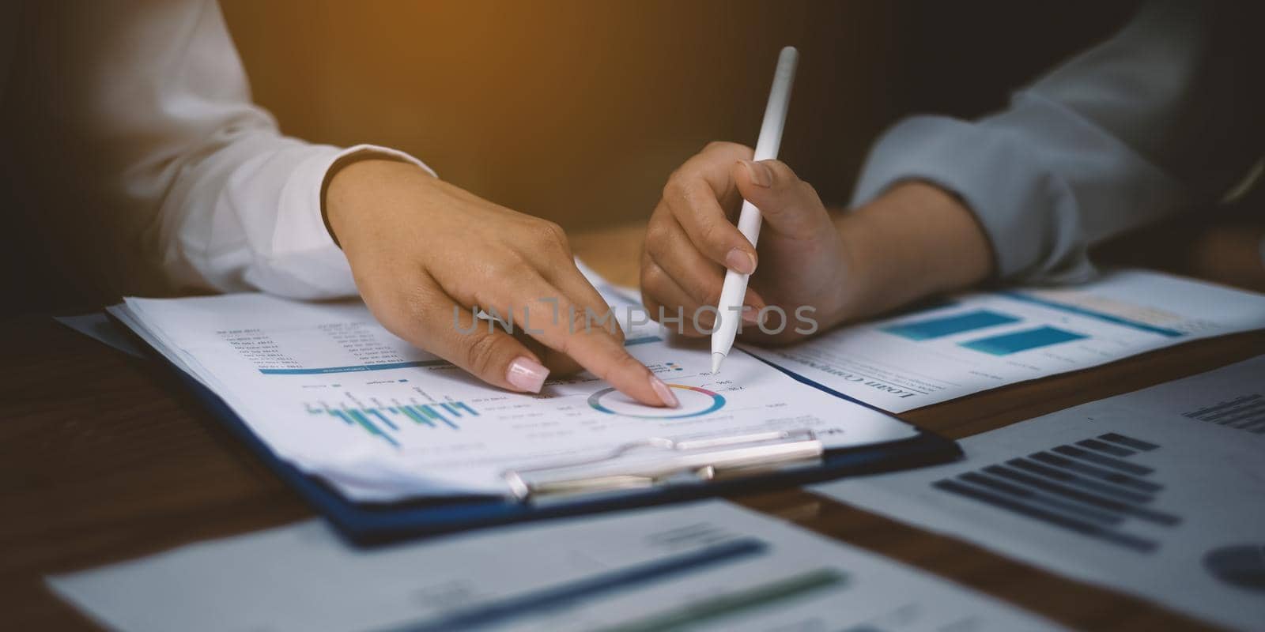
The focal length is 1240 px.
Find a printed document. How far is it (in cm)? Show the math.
Location: (448, 411)
Endpoints: (113, 310), (910, 436)
Span in the image = sqrt((910 - 113)^2 + (436 - 310)^2) = 807 px
True span: about 34.6 cm
Distance from the camera = focal length * true span / span in the image = 1240 * 34.6 / 807 = 53.2 cm
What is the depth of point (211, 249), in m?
0.761
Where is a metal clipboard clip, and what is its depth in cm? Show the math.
Location: (667, 463)
Endpoints: (507, 483), (821, 445)
Span in the image = sqrt((821 - 507)^2 + (483 - 445)^2) = 316 px
True span: about 11.9 cm
Distance from the camera = focal length * true span / span in the image = 1240 * 11.9 / 316 = 46.7 cm
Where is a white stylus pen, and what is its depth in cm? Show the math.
Location: (750, 210)
Endpoints: (715, 372), (791, 46)
Span in the image = sqrt((791 - 715)^2 + (372 - 46)^2) = 335 px
True span: about 17.1 cm
Distance from the camera = focal length * true span / span in the image = 1240 * 17.1 / 335 = 63.3 cm
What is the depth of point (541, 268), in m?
0.577
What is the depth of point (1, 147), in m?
0.811
